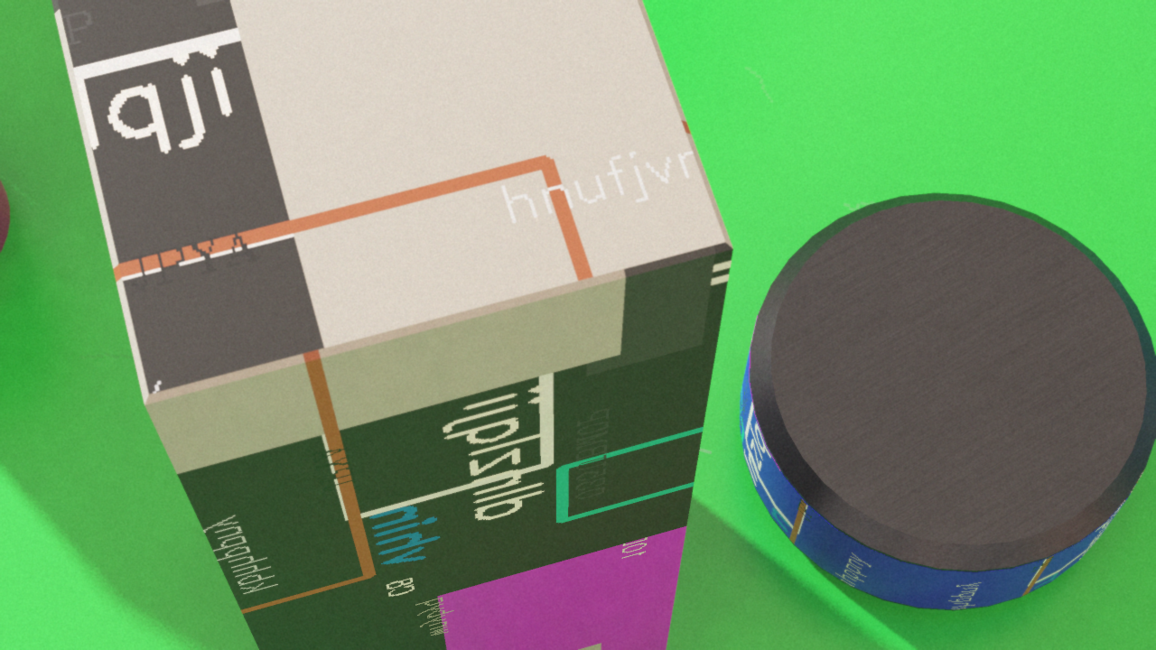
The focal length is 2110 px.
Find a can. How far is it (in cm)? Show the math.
Position in the image: (946, 400)
Edge pixels: (907, 605), (994, 199)
Span in the image = √((994 − 907)² + (605 − 199)²) = 415 px
True span ≈ 8.8 cm
Depth = focal length × true span ÷ span in the image = 2110 × 8.8 ÷ 415 = 44.7 cm
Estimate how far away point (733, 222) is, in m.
0.485
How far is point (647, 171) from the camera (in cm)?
25.9
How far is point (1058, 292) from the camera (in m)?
0.440
